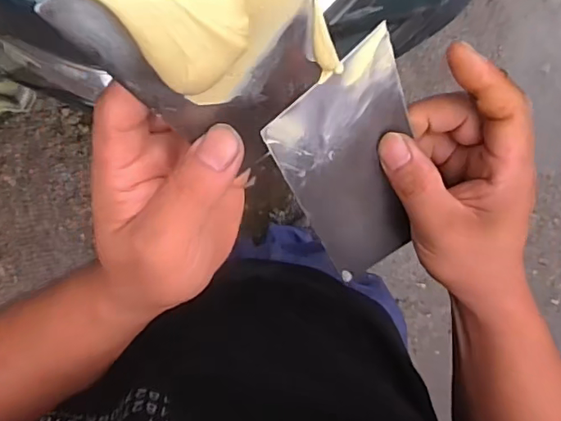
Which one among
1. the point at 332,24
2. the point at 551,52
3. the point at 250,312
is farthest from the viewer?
the point at 551,52

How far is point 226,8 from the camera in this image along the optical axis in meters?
0.16

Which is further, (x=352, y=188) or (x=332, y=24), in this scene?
(x=332, y=24)

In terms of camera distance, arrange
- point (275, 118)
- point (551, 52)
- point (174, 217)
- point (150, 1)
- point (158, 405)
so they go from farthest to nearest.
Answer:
point (551, 52), point (158, 405), point (275, 118), point (174, 217), point (150, 1)

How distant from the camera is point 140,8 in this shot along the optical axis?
0.15 metres

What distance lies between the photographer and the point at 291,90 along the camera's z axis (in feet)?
0.77

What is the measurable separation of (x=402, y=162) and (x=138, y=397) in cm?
18.4

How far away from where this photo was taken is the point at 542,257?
146.5 cm

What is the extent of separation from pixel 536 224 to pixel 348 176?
4.406 feet

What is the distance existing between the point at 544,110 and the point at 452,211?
1339 millimetres

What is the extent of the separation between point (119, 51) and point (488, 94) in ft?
0.57

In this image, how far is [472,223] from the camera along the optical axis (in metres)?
0.28

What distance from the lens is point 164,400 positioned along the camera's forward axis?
28.5 cm

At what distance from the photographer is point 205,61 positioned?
17.0cm

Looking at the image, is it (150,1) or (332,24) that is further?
(332,24)

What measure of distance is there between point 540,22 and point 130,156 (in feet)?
4.68

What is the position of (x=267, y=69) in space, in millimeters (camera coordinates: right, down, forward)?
(-5, -56, 215)

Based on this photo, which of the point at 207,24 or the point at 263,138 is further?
the point at 263,138

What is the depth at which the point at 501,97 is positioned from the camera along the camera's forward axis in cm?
25.6

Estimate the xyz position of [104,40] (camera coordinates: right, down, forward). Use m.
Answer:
(-0.052, -0.050, 0.158)

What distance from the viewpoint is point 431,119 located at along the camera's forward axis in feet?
0.94

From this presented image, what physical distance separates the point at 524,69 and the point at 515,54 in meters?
0.05

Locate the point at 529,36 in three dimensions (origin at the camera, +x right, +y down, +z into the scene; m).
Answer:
(0.631, -0.441, 1.363)
